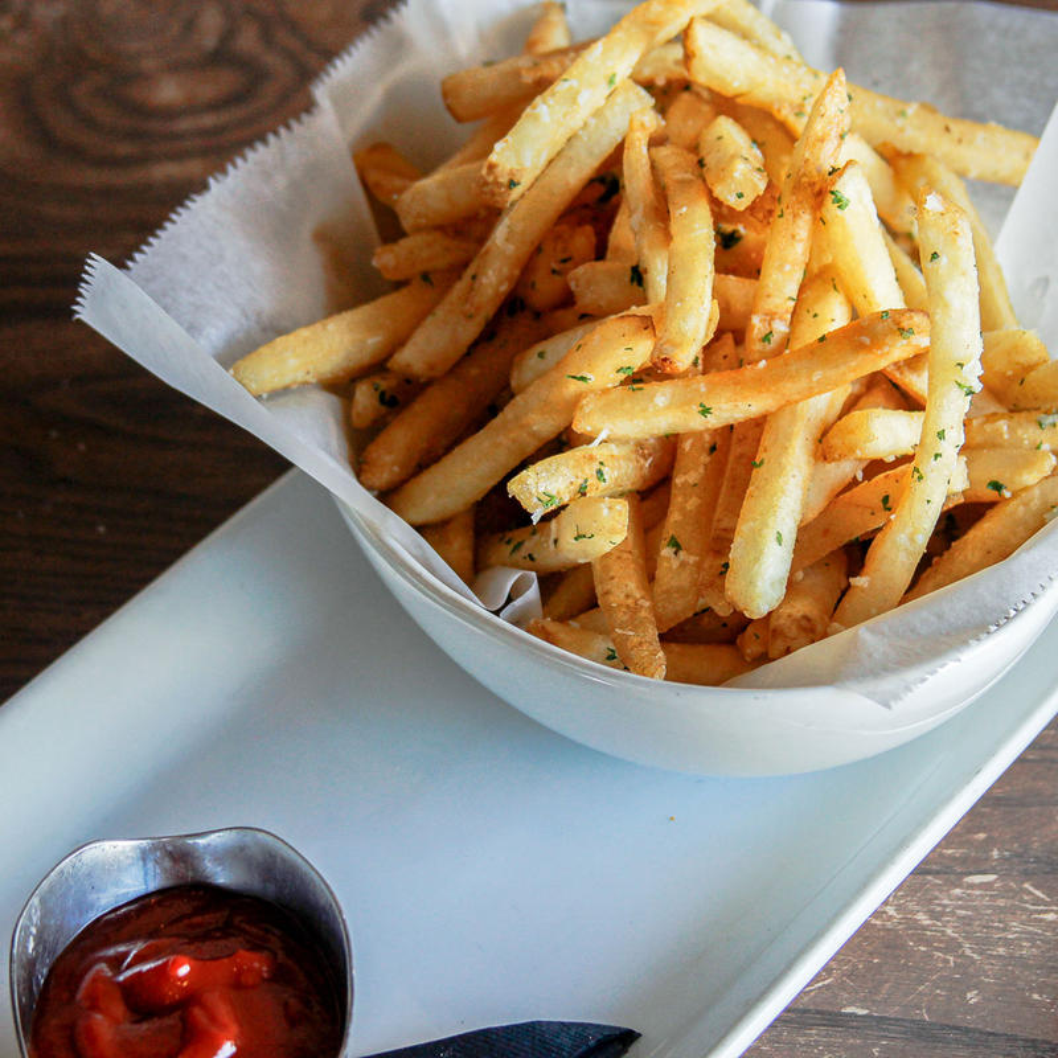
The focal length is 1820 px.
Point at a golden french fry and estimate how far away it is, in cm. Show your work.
Location: (938, 418)
Edge pixels: (890, 609), (966, 216)
Span in pixels = √((966 - 890)² + (609 - 216)²) = 400 px
Real span ≈ 7.5 cm
Distance from the camera = focal length · real span / span in pixels = 1820 · 7.5 / 400 = 34.1 cm
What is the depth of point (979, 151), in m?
0.422
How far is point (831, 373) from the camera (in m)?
0.339
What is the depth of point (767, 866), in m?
0.376
